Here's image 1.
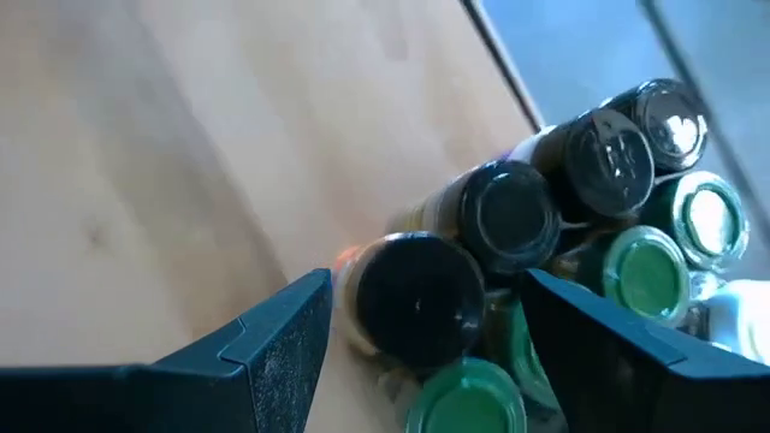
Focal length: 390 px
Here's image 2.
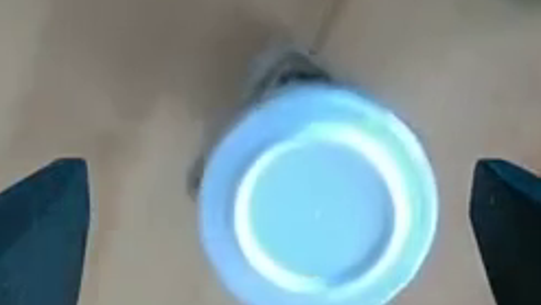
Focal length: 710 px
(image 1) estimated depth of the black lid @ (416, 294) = 124 millimeters
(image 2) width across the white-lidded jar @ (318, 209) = 47 millimeters
